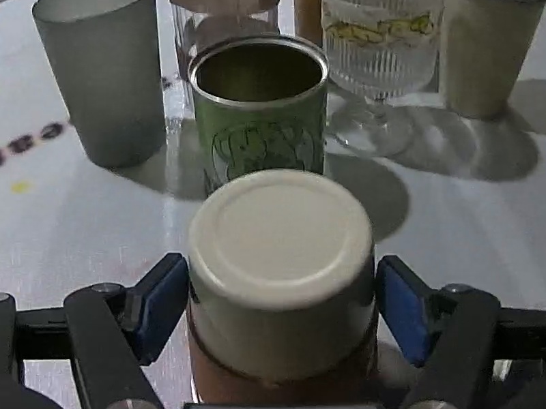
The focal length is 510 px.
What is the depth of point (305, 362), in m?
0.12
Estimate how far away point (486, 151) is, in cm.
32.2
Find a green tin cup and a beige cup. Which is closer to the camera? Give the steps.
Green tin cup: pixel (269, 69), depth ≈ 28.5 cm
Beige cup: pixel (281, 250), depth ≈ 12.5 cm
Depths: 12.5 < 28.5
Closer: beige cup
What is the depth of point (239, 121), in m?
0.24
